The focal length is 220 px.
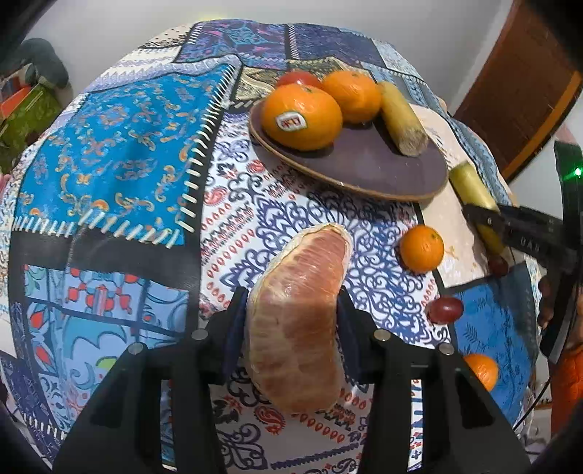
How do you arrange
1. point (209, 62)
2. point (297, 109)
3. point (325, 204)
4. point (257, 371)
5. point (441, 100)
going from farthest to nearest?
point (441, 100), point (209, 62), point (325, 204), point (297, 109), point (257, 371)

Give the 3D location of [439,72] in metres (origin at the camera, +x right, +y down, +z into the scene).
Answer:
(1.178, -1.305, 1.141)

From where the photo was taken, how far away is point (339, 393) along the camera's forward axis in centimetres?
8.8

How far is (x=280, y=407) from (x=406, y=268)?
119 mm

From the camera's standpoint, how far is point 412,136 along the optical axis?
0.169m

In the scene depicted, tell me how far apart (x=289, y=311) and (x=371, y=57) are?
0.509 meters

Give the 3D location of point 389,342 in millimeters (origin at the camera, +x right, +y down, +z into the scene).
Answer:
(35, 39, 69)

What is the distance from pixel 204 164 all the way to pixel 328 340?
138 millimetres

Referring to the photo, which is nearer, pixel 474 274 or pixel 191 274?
pixel 191 274

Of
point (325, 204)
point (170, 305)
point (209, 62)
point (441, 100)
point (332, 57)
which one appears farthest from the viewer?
point (441, 100)

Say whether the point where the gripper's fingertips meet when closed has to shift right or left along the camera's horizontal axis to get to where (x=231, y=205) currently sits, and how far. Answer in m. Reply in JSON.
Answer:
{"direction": "left", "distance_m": 0.039}

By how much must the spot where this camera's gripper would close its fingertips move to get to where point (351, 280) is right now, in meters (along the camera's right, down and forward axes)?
(0.036, -0.007, 0.001)

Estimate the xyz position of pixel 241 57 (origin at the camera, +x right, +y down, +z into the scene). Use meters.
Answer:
(-0.082, -0.285, 0.269)

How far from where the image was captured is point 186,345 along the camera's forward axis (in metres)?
0.067

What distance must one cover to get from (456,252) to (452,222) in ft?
0.104

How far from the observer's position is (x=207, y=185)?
14.1 centimetres

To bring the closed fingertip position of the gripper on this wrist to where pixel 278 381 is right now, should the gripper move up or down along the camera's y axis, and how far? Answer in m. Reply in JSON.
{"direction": "down", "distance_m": 0.030}

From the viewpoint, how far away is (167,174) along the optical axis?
5.78 inches

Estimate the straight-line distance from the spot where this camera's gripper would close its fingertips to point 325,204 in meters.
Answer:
0.065

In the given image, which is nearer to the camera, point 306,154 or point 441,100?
point 306,154

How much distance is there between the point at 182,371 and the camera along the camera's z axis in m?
0.055

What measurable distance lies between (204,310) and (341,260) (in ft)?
0.258

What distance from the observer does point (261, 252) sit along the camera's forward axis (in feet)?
0.431

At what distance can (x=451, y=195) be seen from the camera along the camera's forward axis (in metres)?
0.188

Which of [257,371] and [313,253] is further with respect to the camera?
[313,253]

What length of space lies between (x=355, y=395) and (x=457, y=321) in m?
0.095

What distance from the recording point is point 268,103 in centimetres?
14.0
